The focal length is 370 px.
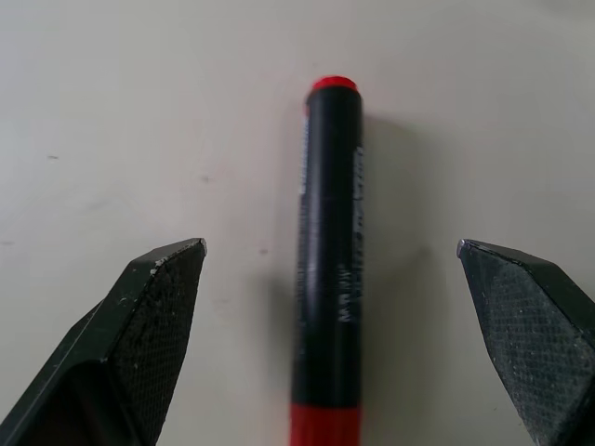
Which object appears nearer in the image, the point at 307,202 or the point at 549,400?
the point at 549,400

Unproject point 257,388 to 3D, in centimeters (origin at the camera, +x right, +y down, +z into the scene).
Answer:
(-1.1, 4.6, 10.1)

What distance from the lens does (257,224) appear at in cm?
11.8

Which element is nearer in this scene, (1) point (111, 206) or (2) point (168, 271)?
(2) point (168, 271)

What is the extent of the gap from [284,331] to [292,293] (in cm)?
1.1

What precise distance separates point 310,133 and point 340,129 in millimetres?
10

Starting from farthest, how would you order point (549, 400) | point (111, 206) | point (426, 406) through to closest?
point (111, 206)
point (426, 406)
point (549, 400)

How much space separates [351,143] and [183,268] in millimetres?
61

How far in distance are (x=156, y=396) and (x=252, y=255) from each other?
5.2cm

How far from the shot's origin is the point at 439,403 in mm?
97

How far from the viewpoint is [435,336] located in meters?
0.104

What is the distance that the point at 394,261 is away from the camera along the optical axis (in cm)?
11.3

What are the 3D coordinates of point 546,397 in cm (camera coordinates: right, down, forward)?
(4.5, 3.1, 6.5)

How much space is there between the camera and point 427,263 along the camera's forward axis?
0.112 m

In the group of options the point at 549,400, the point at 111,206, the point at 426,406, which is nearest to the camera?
the point at 549,400

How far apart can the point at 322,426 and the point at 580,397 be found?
57 mm

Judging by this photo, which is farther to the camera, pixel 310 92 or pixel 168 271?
pixel 310 92

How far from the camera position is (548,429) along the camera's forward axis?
0.212ft

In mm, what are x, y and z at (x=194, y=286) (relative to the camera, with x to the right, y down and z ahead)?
(-26, 16, 92)

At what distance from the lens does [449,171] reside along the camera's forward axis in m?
0.123

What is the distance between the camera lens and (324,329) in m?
0.098

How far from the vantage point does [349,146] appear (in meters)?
0.111

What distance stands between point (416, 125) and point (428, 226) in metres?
0.037
